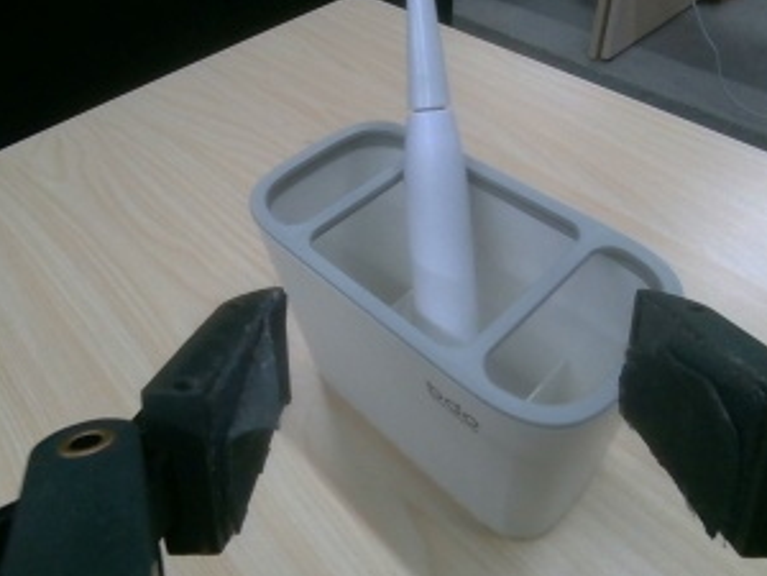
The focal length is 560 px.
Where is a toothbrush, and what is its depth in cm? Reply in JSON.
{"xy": [435, 221], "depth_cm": 20.4}
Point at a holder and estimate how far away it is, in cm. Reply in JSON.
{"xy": [428, 413], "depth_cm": 18.8}
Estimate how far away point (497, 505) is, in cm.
20.2
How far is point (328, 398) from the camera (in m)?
0.280
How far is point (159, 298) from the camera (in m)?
0.330
